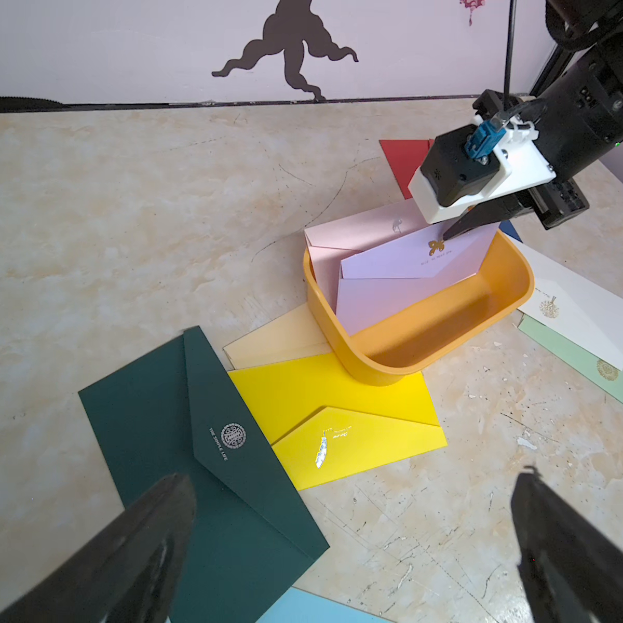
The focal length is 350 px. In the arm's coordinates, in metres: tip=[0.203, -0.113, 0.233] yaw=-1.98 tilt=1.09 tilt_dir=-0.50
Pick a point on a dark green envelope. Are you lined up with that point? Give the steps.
Dark green envelope: pixel (166, 431)
Where the gripper would land if lowered vertically: (295, 537)
Gap right in the image ≈ -0.115 m
Gap up in the image ≈ 0.071 m
Image right, in the arm's axes = (cos(yaw), sin(yaw)) = (cos(-1.98), sin(-1.98)) = (-0.398, -0.917)
Image up, in the arm's axes = (-sin(yaw), cos(yaw)) = (0.917, -0.398)
Move = gap right × image right + gap up × image up = -0.115 × (-0.398, -0.917) + 0.071 × (0.917, -0.398) = (0.111, 0.077) m
New position = tip + move = (0.203, -0.113) + (0.111, 0.077) = (0.314, -0.036) m
Length of the move = √(0.111² + 0.077²) = 0.135 m
Lined up (within 0.02 m)? 0.135 ≥ 0.02, so no
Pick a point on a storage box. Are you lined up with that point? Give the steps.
Storage box: pixel (435, 334)
Where the gripper would land if lowered vertically: (295, 537)
Gap right in the image ≈ 0.144 m
Gap up in the image ≈ 0.185 m
Image right, in the arm's axes = (cos(yaw), sin(yaw)) = (cos(-1.98), sin(-1.98)) = (-0.398, -0.917)
Image up, in the arm's axes = (-sin(yaw), cos(yaw)) = (0.917, -0.398)
Move = gap right × image right + gap up × image up = 0.144 × (-0.398, -0.917) + 0.185 × (0.917, -0.398) = (0.112, -0.206) m
New position = tip + move = (0.203, -0.113) + (0.112, -0.206) = (0.315, -0.319) m
Length of the move = √(0.112² + (-0.206)²) = 0.234 m
Lined up (within 0.02 m)? 0.234 ≥ 0.02, so no
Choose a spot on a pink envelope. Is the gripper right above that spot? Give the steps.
Pink envelope: pixel (354, 232)
Where the gripper would land if lowered vertically: (295, 537)
Gap right in the image ≈ 0.036 m
Gap up in the image ≈ 0.241 m
Image right, in the arm's axes = (cos(yaw), sin(yaw)) = (cos(-1.98), sin(-1.98)) = (-0.398, -0.917)
Image up, in the arm's axes = (-sin(yaw), cos(yaw)) = (0.917, -0.398)
Move = gap right × image right + gap up × image up = 0.036 × (-0.398, -0.917) + 0.241 × (0.917, -0.398) = (0.207, -0.129) m
New position = tip + move = (0.203, -0.113) + (0.207, -0.129) = (0.410, -0.242) m
Length of the move = √(0.207² + (-0.129)²) = 0.244 m
Lined up (within 0.02 m)? 0.244 ≥ 0.02, so no
